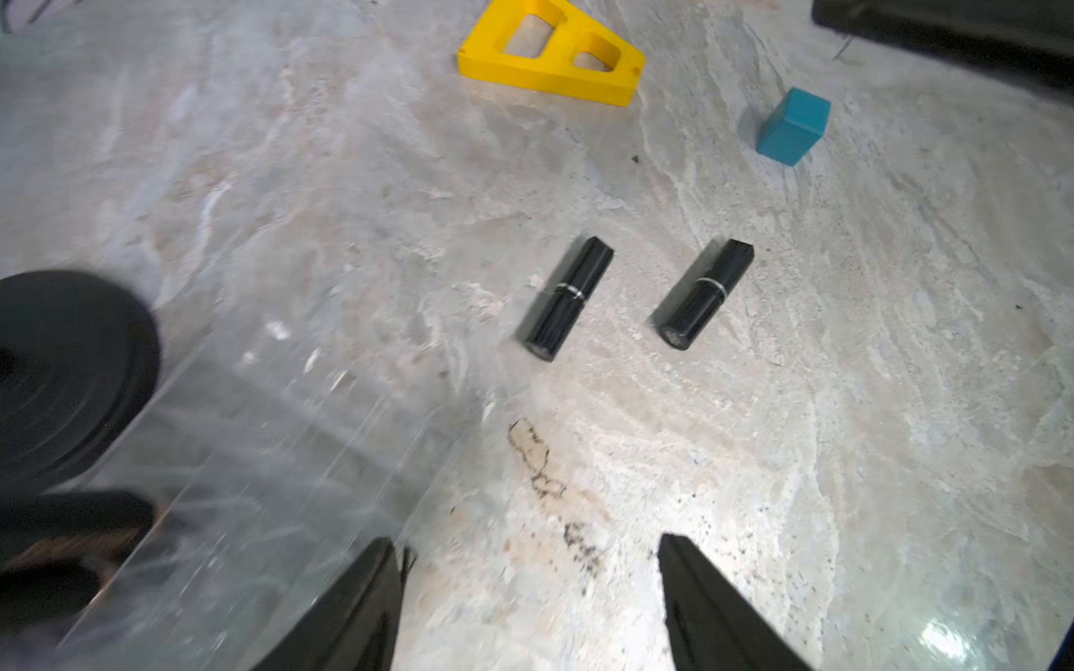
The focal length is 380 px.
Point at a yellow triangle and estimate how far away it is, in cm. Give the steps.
Position in the image: (550, 73)
Edge pixels: (472, 30), (644, 62)
Apparent size = sqrt((644 - 472)**2 + (62 - 30)**2) = 175 px
True size ~ 13.0 cm
Depth = focal length * true size / apparent size = 380 * 13.0 / 175 = 28.2 cm
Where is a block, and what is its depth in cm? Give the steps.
Position in the image: (796, 124)
Edge pixels: (774, 111), (815, 143)
Apparent size = sqrt((815 - 774)**2 + (143 - 111)**2) = 52 px
True size ~ 3.5 cm
Depth = focal length * true size / apparent size = 380 * 3.5 / 52 = 25.6 cm
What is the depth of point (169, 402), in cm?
20.9
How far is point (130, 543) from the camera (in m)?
0.180
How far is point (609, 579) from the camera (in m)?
0.196
